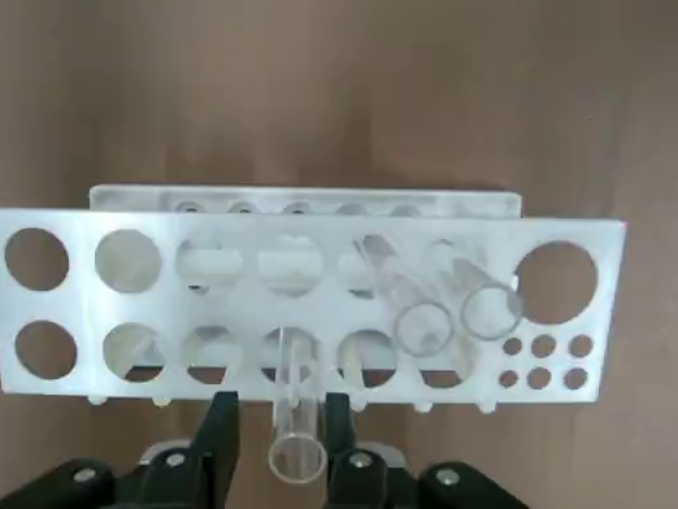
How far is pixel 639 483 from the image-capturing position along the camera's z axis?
1.031 ft

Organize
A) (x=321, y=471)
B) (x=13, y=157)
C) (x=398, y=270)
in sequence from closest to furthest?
(x=321, y=471) → (x=398, y=270) → (x=13, y=157)

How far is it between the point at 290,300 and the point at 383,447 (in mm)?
78

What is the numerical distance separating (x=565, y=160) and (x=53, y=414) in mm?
321

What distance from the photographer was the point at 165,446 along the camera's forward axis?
0.282 m

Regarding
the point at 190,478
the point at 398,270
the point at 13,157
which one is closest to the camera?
the point at 190,478

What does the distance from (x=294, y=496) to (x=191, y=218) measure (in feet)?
0.698

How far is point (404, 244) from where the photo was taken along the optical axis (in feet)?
0.566

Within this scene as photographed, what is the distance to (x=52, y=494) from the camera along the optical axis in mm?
93

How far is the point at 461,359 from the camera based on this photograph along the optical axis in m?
0.187

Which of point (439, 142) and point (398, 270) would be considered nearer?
point (398, 270)

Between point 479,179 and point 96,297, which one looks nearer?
point 96,297

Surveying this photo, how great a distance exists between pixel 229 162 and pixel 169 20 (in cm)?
7.5

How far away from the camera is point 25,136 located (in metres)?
0.251

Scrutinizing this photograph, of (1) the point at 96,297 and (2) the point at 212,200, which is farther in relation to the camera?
(2) the point at 212,200

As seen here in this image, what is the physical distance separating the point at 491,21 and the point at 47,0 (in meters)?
0.218

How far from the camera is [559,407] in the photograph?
30.0 cm

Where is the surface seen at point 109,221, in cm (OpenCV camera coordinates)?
(-7.8, -1.1, 16.7)

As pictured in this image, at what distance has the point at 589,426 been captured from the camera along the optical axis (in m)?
0.304

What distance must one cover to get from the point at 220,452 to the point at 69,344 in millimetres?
200

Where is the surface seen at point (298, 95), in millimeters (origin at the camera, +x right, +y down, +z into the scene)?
(-21, -80, 254)

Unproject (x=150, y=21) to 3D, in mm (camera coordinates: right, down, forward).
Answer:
(-93, -115, 242)

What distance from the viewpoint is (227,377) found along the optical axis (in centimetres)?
18.1
